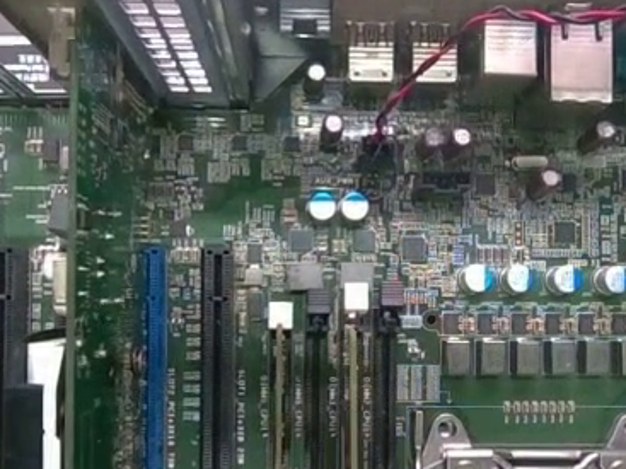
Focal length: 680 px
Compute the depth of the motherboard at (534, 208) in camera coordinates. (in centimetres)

20.5

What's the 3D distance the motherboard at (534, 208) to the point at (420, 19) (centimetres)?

6.6

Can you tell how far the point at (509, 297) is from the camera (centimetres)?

20.2

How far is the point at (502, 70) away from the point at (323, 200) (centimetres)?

5.9

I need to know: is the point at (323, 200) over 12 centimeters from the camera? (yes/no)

yes

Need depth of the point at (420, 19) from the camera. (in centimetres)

18.7

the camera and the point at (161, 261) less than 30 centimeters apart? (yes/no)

yes

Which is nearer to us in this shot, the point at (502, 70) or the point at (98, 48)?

point at (98, 48)

